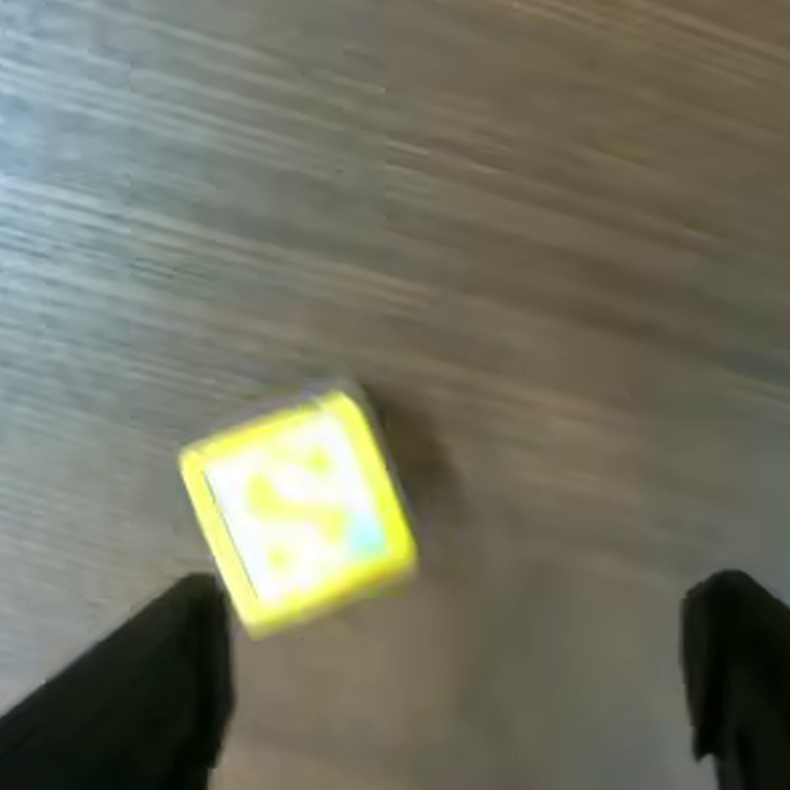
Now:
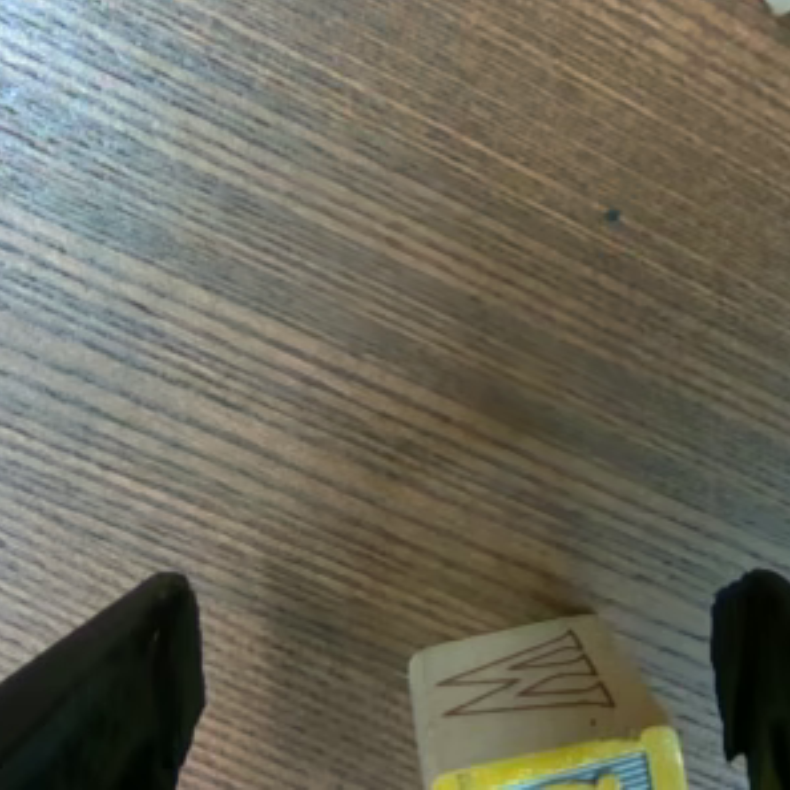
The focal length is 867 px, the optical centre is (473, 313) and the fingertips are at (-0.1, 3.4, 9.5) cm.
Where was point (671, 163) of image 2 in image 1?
[340, 21]
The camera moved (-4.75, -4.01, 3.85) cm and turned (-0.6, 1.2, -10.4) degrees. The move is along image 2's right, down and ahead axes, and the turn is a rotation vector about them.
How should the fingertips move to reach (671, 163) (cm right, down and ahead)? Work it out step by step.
Same point in image 1: (340, 21)
Lens distortion: small
Corrected for the turn = (340, 21) rotated by (0.6, -1.2, 10.4) degrees = (377, -11)
Shift in x = 377 − 671 = -294 px
Pixels from centre = 377 − 473 = -96 px
Depth = (focal length × move right − pixels from centre × move ahead) ÷ shift = (867 × (-4.75) − (-96) × 3.85) ÷ (-294) = (-4118.25 − (-369.6)) ÷ (-294) = -3748.65 ÷ (-294) = 12.8 cm
Right of the camera = (x − centre x) × depth ÷ focal length = (671 − 473) × 12.8 ÷ 867 = 2.9 cm
Down from the camera = (y − centre y) × depth ÷ focal length = (163 − 313) × 12.8 ÷ 867 = -2.2 cm
Offset = (right, down, depth) − fingertips = (2.9, -2.2, 12.8) − (-0.1, 3.4, 9.5) = (3.0, -5.6, 3.3) cm
Would closing now pinch that exact spot? no
